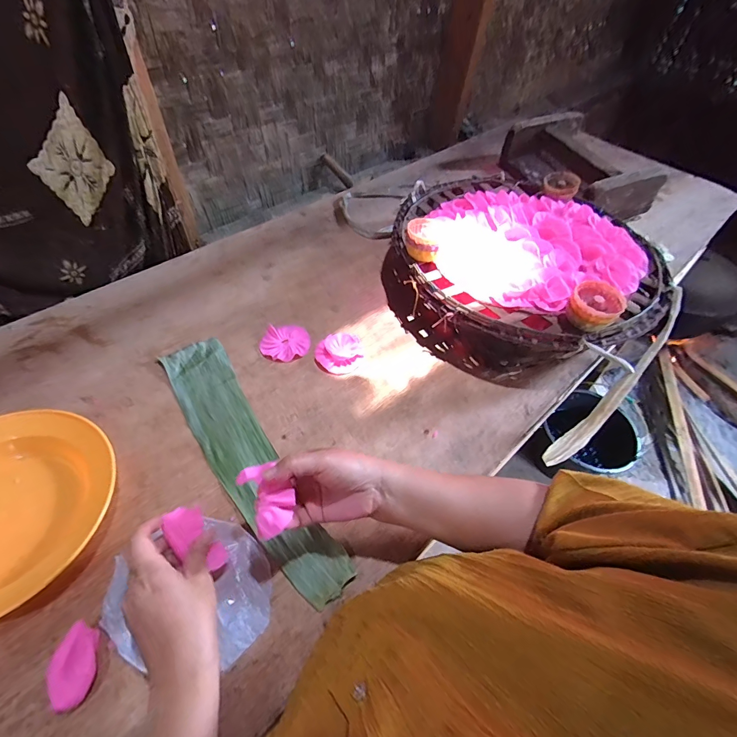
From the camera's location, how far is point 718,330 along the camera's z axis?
162.4 cm

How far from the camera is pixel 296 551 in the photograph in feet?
1.33

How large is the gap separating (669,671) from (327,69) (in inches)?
41.68

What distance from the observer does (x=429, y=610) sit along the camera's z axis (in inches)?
10.63

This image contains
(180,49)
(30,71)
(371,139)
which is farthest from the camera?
(371,139)

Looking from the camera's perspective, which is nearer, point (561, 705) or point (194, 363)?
point (561, 705)

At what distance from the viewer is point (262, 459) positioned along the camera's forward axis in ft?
1.53

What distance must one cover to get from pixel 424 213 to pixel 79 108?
52.8 cm

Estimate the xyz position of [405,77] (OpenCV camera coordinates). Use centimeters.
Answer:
(9.6, -75.9, 98.0)

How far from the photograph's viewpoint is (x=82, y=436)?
43.4 centimetres

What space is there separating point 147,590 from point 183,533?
0.248 feet

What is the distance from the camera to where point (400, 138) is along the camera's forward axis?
1095mm

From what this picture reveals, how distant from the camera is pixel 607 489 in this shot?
0.33 m

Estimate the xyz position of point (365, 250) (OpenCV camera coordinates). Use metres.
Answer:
(-0.005, -0.231, 0.734)

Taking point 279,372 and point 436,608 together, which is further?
point 279,372

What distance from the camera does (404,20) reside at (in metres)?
0.87

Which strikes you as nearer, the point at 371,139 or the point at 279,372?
the point at 279,372

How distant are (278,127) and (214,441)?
2.431ft

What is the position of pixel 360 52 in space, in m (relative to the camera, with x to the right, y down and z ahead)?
(-0.018, -0.721, 0.855)

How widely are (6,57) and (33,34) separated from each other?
1.61 inches

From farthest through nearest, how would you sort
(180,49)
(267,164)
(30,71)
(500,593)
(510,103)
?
(510,103)
(267,164)
(180,49)
(30,71)
(500,593)

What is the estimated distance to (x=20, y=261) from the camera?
547mm

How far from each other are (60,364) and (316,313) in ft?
1.23
